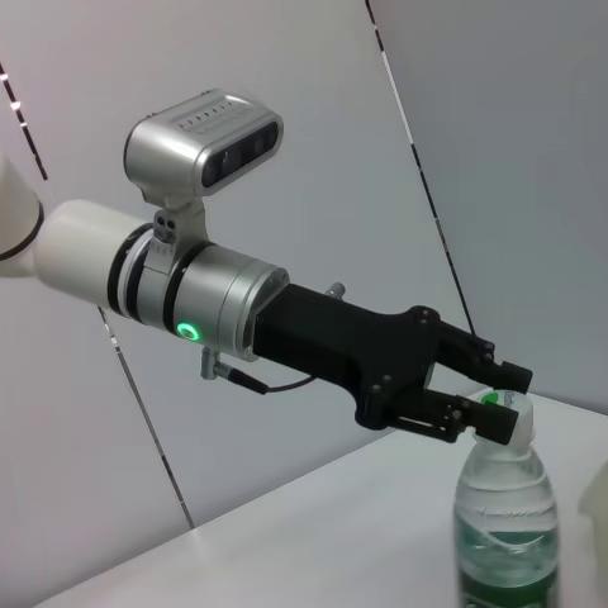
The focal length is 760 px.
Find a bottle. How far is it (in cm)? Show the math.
Location: (506, 522)
Edges: (455, 499), (554, 499)
Size in the image = 554 - 455 = 99 px
Actual size ~ 5.6 cm
Distance = focal length * actual size / size in the image = 760 * 5.6 / 99 = 43.0 cm
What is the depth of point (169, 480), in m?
0.859
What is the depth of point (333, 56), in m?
0.894
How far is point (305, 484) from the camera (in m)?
0.882
